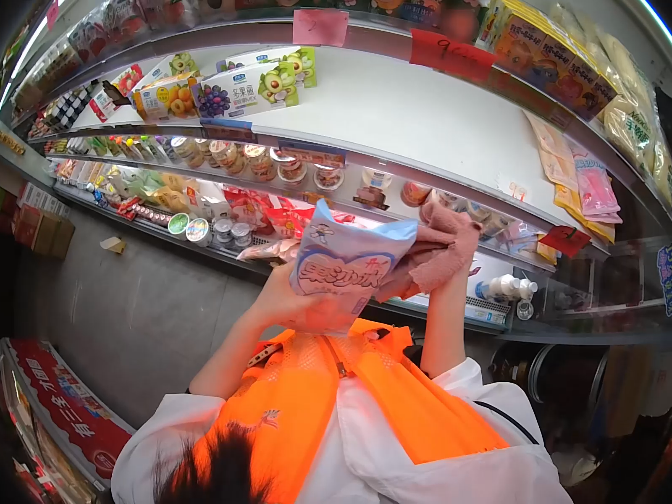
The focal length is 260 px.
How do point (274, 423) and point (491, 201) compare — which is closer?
point (274, 423)

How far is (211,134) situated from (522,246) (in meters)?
1.047

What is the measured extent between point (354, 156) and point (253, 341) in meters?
0.406

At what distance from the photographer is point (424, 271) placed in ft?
1.049

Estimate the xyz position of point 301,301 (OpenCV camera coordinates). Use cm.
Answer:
(-4.5, 6.6, 33.7)

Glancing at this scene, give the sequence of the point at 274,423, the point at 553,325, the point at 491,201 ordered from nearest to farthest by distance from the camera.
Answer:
the point at 274,423, the point at 491,201, the point at 553,325

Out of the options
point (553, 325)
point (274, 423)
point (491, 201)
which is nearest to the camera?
point (274, 423)

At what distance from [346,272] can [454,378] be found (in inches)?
8.61

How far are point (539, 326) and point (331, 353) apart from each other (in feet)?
3.662

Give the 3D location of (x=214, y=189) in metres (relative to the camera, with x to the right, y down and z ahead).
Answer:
(-0.575, -0.295, 1.099)

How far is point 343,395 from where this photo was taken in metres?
0.257

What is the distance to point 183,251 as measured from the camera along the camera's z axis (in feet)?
4.247

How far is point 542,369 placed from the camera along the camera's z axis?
83.5cm

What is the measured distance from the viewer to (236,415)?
0.224 meters

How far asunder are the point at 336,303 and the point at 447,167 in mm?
377

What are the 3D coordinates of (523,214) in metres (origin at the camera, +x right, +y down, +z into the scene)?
(0.456, -0.093, 0.504)

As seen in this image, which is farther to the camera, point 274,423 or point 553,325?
point 553,325

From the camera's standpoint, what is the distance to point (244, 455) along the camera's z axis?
0.150 meters

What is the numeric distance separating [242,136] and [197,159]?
0.376 meters

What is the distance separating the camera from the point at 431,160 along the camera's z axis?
50.4cm

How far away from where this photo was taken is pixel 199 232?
3.180 feet

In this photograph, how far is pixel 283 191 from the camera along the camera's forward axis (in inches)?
31.86
